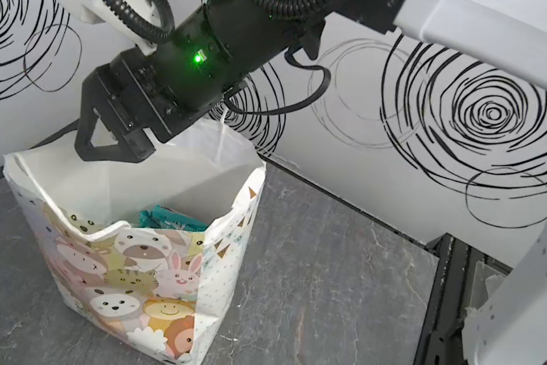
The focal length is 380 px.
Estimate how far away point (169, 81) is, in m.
0.28
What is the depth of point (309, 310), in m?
0.58
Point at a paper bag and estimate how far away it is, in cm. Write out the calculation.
Pixel: (149, 283)
Edge pixels: (14, 153), (239, 266)
Span in the image = √((239 - 14)² + (266 - 153)²) = 252 px
Physical span ≈ 23.2 cm
Distance from the camera = focal length · physical span / span in the image = 380 · 23.2 / 252 = 35.0 cm
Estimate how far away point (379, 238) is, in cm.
69.6
